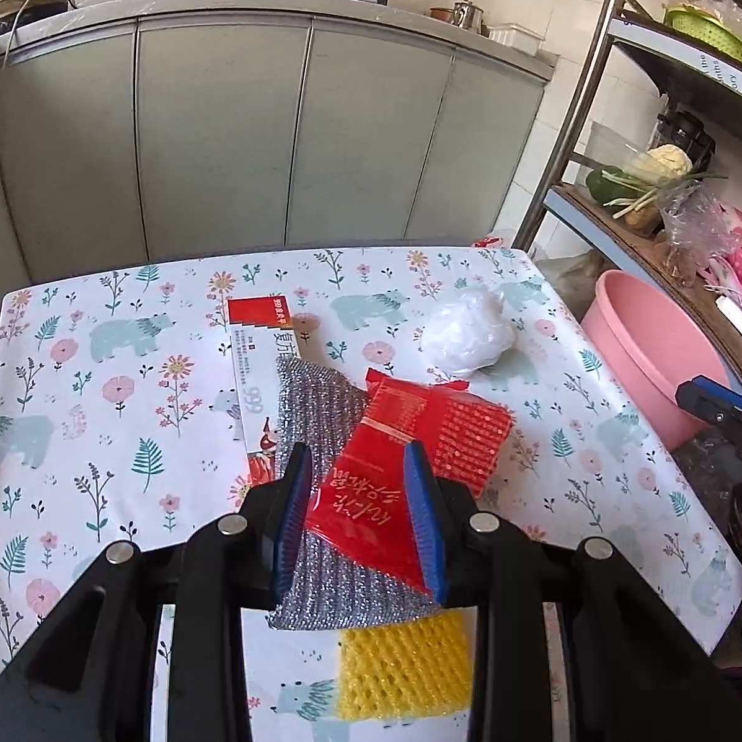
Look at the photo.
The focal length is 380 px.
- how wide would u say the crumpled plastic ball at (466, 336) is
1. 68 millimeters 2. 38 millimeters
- 1
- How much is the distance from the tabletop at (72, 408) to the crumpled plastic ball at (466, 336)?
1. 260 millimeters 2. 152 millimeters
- 1
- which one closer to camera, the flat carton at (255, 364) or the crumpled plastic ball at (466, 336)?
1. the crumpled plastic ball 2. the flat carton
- 2
